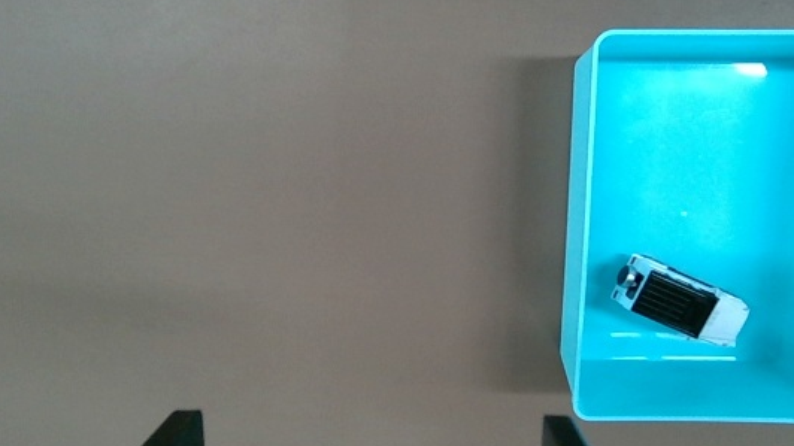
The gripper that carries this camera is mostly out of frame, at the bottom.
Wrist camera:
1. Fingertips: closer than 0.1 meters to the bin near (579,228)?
Nope
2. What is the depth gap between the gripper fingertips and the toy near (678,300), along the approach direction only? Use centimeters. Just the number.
33.5
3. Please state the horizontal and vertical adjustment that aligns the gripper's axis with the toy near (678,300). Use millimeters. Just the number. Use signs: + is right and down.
[+244, +53]
